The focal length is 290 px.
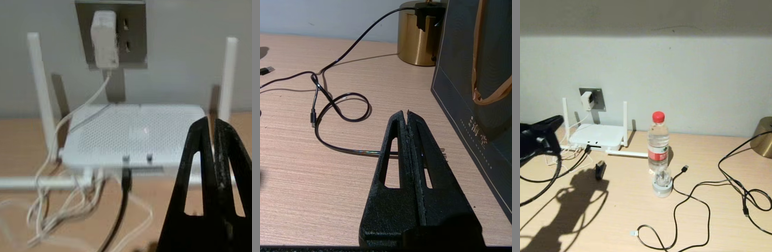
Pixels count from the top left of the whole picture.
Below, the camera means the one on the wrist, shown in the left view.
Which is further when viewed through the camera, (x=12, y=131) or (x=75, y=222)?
(x=12, y=131)

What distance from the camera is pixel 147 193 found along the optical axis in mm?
431

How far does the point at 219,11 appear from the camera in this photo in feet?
1.35

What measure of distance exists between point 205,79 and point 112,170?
21.6 cm

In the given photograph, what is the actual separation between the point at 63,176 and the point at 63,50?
0.19 metres

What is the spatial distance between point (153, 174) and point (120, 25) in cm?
21.7

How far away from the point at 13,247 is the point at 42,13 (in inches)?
12.41

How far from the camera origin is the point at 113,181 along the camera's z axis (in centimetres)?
45.3

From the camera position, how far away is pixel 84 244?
1.294 ft

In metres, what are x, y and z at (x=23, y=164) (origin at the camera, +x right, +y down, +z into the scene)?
(-0.162, 0.064, 0.512)

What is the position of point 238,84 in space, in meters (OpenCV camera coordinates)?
(0.198, -0.074, 0.489)

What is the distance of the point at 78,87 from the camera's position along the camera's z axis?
0.51 metres

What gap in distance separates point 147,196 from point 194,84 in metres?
0.20

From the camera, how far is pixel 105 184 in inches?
17.82

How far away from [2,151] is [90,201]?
200mm

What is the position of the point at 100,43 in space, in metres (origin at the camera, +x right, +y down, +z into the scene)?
(-0.031, -0.105, 0.394)

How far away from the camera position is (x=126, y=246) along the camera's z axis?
0.38 meters

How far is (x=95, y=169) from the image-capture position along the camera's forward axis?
448mm

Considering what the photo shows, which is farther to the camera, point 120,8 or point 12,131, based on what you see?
point 12,131

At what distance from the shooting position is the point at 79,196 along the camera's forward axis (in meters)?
0.45
